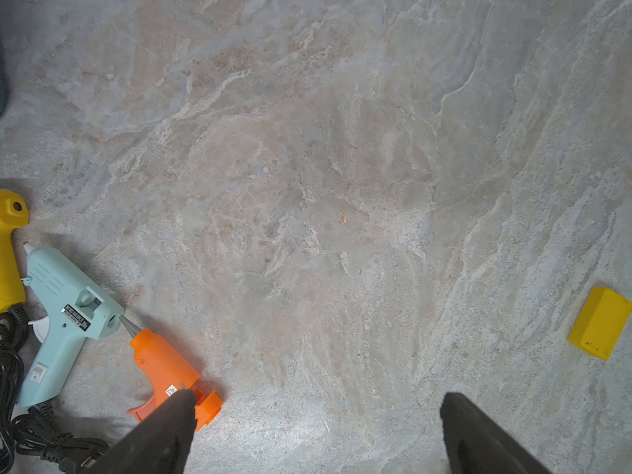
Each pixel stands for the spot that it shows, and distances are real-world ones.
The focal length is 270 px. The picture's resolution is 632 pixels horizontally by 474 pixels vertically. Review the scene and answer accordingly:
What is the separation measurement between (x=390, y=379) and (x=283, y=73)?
1.064 ft

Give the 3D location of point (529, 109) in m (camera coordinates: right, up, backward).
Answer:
(0.232, 0.129, -0.296)

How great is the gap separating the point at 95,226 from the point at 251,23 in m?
0.27

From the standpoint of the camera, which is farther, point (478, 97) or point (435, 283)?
point (478, 97)

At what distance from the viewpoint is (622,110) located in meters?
0.30

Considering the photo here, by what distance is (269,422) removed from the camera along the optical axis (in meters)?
0.26

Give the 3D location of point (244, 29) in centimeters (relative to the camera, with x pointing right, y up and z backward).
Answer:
(-8.0, 21.4, -30.8)

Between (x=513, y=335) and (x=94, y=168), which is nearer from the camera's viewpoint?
(x=513, y=335)

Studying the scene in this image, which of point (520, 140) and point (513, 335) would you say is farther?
point (520, 140)

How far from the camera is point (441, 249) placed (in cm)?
27.8

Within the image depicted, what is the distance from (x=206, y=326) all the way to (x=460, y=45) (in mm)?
396

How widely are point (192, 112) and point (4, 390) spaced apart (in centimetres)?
30.3

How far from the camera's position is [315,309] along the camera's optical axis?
0.27 metres

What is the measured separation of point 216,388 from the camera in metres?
0.27

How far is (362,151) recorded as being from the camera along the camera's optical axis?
11.45 inches

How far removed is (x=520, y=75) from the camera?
301 mm

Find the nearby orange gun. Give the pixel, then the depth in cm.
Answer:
[162, 369], 24.5 cm

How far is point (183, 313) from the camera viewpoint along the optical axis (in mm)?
274
